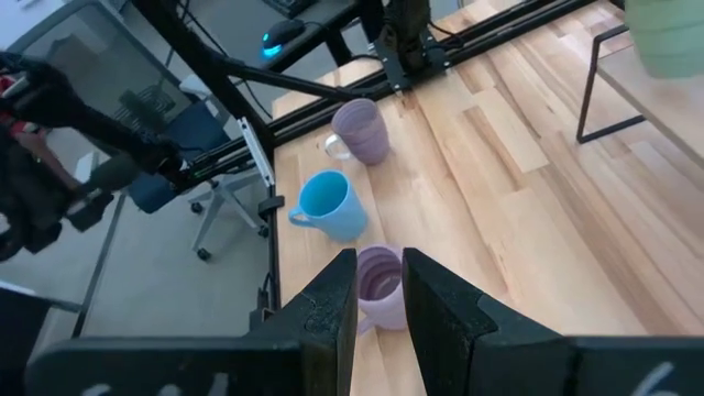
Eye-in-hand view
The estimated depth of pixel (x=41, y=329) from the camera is 207.5 cm.
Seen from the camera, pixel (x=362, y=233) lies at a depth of 60.1 cm.
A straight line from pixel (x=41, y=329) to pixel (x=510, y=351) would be 282.6 cm long.
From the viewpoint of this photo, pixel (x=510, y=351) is 5.0 cm away.
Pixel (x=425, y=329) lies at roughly 8.6 cm from the camera.
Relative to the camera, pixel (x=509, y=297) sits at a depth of 45.5 cm.
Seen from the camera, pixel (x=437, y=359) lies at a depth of 8.0 cm.
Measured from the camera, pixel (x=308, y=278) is 59.6 cm away.
